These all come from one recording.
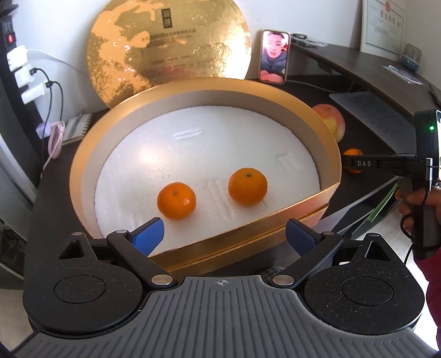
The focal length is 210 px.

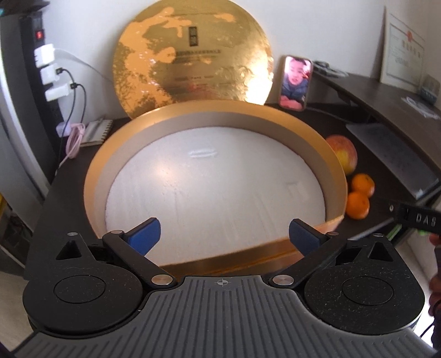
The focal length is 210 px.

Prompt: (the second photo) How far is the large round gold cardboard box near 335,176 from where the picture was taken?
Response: approx. 266 millimetres

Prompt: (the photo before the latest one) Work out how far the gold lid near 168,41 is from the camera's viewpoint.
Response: approx. 345 millimetres

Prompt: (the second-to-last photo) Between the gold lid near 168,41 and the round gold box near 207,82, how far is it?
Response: approx. 123 millimetres

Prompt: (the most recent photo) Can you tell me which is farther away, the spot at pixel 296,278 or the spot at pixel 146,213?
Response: the spot at pixel 146,213

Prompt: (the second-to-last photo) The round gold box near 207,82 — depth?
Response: approx. 384 millimetres

